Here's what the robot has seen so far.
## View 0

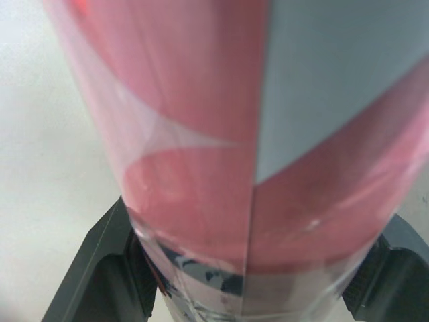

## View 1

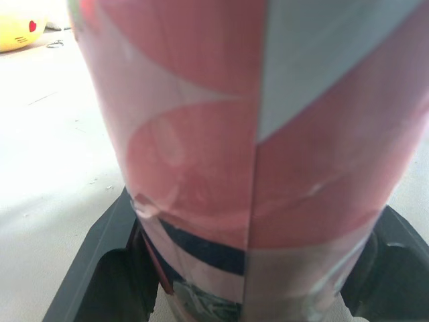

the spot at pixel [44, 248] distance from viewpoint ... 9 cm
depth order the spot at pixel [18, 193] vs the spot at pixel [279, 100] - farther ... the spot at pixel [18, 193]
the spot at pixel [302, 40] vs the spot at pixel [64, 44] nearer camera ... the spot at pixel [302, 40]
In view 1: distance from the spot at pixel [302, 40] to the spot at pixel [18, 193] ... 13 cm
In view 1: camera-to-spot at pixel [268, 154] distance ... 5 cm
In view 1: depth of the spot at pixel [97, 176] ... 13 cm
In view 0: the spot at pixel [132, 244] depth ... 7 cm
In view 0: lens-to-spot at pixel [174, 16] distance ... 6 cm
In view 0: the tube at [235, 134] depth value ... 6 cm
